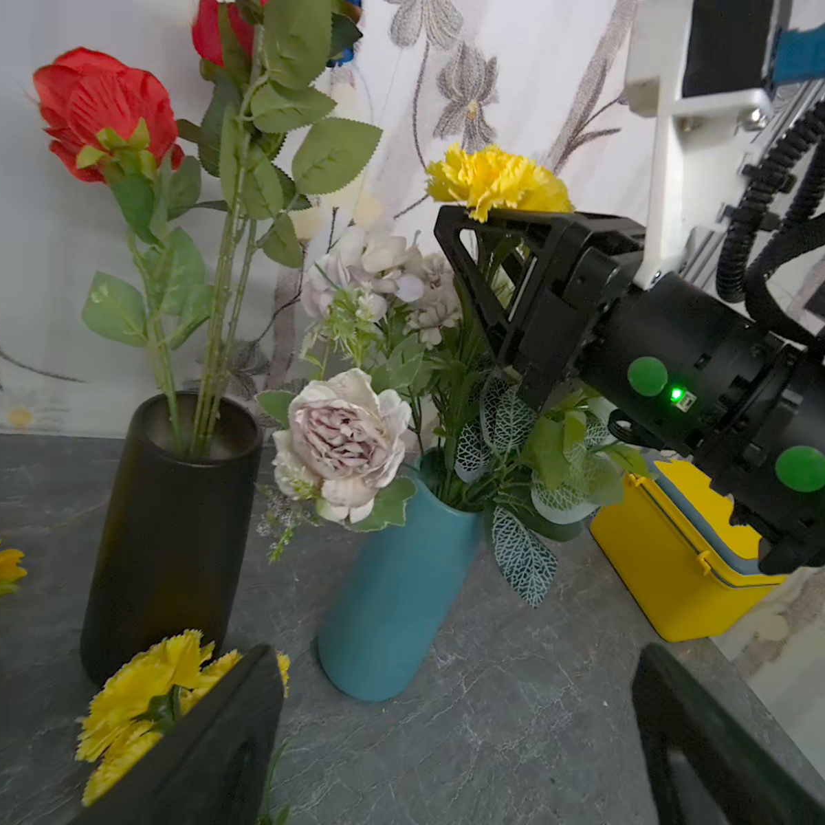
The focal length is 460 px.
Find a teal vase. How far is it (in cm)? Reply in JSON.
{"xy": [415, 559], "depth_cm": 33.2}
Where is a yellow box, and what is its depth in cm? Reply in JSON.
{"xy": [685, 559], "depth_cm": 61.4}
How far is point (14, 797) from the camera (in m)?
0.271
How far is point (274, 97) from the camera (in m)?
0.258
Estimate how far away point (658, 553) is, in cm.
64.9
